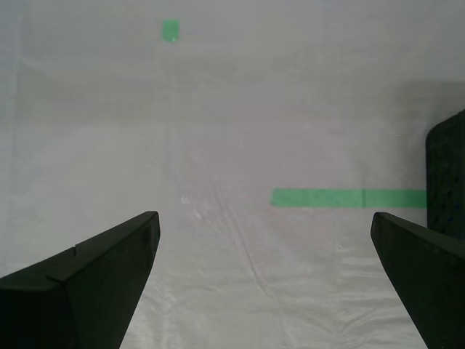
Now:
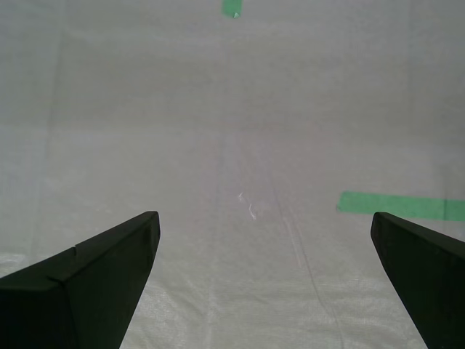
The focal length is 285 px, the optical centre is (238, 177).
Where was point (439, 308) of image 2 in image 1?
on the gripper
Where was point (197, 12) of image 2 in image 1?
[140, 38]
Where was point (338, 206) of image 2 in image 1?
[271, 201]
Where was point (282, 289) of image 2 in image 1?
[227, 277]
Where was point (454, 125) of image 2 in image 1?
[368, 123]
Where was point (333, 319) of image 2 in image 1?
[272, 300]
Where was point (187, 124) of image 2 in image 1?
[136, 138]
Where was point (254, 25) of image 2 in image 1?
[190, 47]
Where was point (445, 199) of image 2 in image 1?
[364, 188]
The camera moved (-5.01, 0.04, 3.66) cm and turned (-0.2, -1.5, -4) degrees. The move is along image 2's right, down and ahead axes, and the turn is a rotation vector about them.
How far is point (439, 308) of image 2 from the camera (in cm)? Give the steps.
In image 1: it moves with the camera, so can't triangulate
Depth ~ 7.4 cm
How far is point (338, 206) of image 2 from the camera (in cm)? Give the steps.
In image 1: (271, 201)
Lens distortion: small
Corrected for the turn = (271, 201) rotated by (0.2, 1.5, 4) degrees = (277, 203)
Shift in x = 277 - 338 = -61 px
Pixels from centre = 277 - 238 = 39 px
Depth = (focal length * move right - pixels from centre * move ahead) / shift = (285 * (-5.01) - 39 * 3.66) / (-61) = (-1427.85 - 142.74) / (-61) = -1570.59 / (-61) = 25.7 cm
